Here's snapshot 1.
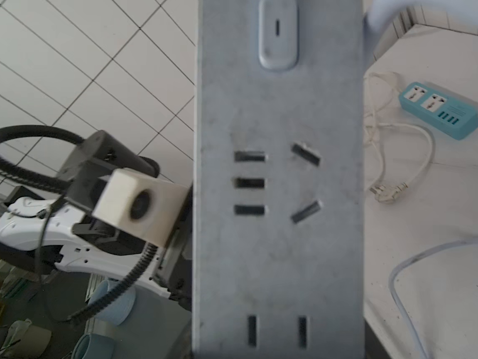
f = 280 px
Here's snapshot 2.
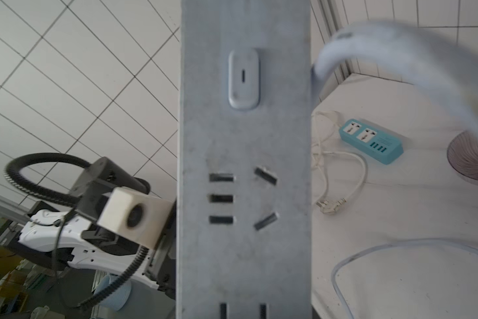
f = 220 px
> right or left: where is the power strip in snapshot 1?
right
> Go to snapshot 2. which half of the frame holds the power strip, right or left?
right
